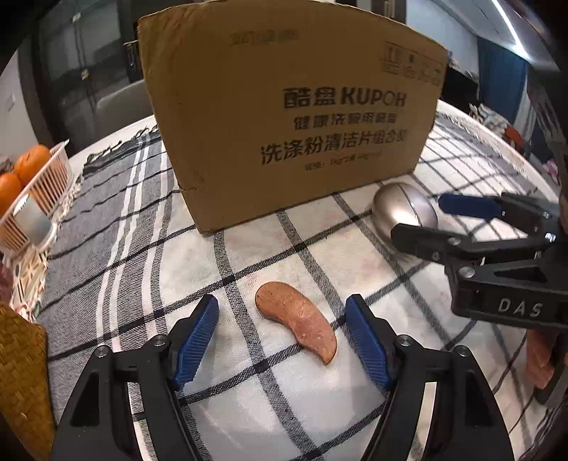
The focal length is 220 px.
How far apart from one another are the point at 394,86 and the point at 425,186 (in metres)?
0.12

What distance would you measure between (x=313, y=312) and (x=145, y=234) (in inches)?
5.82

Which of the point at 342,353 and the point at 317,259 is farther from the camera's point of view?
the point at 317,259

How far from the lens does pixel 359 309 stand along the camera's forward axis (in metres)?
0.10

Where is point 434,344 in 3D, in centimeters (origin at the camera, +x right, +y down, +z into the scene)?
(9.4, 6.4, 9.9)

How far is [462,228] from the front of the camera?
154 millimetres

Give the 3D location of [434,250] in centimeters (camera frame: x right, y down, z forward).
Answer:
(7.7, 0.5, 9.1)

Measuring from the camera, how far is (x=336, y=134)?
13.0 centimetres

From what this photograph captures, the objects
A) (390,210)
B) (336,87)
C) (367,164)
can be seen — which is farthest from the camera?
(367,164)

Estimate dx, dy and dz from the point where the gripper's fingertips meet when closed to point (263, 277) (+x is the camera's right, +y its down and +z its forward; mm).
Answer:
(-11, -12, 4)

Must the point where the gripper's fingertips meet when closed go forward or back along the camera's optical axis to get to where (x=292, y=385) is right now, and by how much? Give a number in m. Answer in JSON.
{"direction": "back", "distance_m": 0.037}

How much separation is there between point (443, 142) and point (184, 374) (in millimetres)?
453

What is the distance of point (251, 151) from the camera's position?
0.12m

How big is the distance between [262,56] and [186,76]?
37mm

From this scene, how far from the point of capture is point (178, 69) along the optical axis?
0.218ft

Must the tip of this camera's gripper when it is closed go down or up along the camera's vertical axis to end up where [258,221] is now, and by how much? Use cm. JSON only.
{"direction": "up", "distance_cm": 4.9}

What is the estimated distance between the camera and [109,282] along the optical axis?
131 mm

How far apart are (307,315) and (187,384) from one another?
7.8 cm

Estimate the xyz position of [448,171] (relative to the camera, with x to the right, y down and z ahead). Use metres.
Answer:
(0.223, -0.094, 0.218)

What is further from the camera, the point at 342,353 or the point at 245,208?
the point at 245,208

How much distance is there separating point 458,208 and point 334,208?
108 mm

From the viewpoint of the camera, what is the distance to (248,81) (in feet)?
0.28

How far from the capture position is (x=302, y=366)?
0.328ft

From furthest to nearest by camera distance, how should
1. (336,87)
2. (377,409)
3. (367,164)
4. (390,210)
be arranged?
(367,164) > (390,210) > (336,87) > (377,409)

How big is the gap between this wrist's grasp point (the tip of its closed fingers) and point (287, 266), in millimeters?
21

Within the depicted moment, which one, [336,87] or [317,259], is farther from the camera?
[317,259]

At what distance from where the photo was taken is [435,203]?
0.577 ft
